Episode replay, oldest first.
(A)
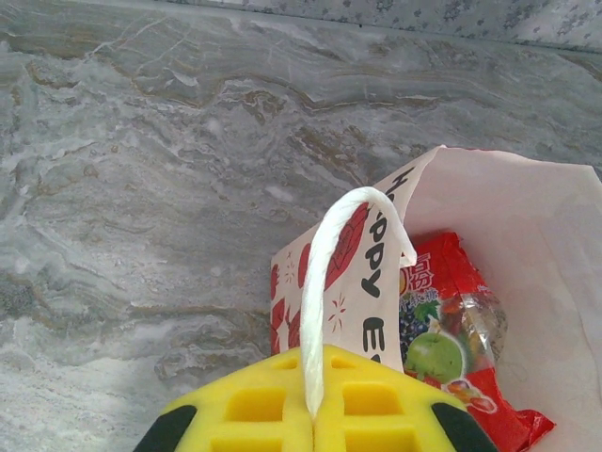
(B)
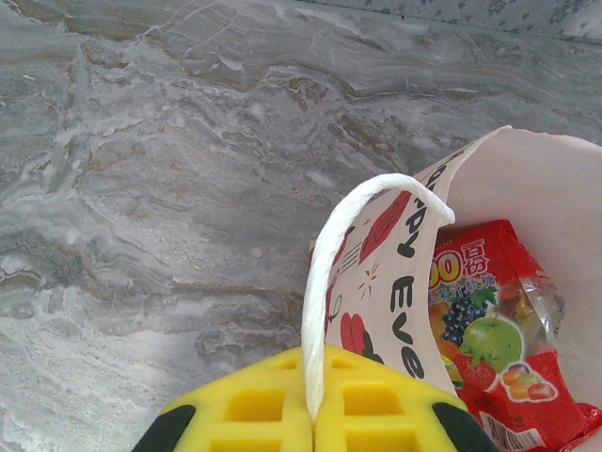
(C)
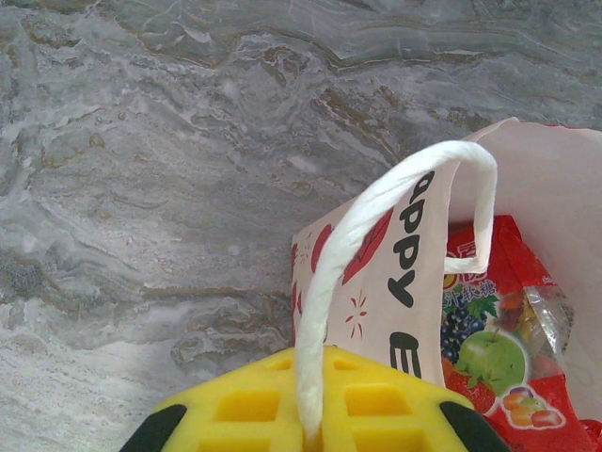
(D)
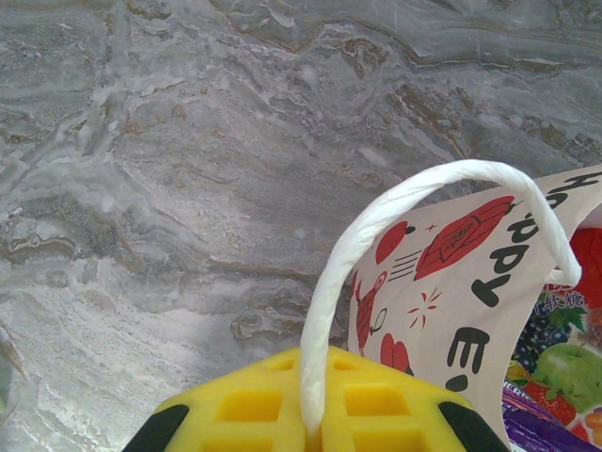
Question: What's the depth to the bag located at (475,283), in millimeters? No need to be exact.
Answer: Roughly 127 mm.

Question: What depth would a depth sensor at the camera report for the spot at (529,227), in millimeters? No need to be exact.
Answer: Roughly 119 mm.

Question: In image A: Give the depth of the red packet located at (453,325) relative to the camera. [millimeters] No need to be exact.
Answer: Roughly 249 mm.

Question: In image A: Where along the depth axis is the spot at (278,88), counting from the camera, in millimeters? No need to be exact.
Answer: Roughly 472 mm.

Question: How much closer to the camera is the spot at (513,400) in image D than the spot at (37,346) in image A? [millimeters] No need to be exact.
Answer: 163 mm.

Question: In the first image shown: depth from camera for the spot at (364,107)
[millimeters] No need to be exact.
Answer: Roughly 497 mm.

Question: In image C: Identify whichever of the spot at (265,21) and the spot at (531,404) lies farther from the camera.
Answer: The spot at (265,21).

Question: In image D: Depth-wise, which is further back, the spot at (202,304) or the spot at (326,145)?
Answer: The spot at (326,145).

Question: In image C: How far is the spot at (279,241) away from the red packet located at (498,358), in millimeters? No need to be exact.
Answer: Roughly 216 mm.

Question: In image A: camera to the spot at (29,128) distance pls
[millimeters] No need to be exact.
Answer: Roughly 379 mm.

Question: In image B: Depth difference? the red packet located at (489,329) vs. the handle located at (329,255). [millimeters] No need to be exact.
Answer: Roughly 177 mm.

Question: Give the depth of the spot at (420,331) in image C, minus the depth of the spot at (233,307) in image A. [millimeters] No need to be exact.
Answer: -243 mm.

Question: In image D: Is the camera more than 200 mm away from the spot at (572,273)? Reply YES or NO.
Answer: NO.

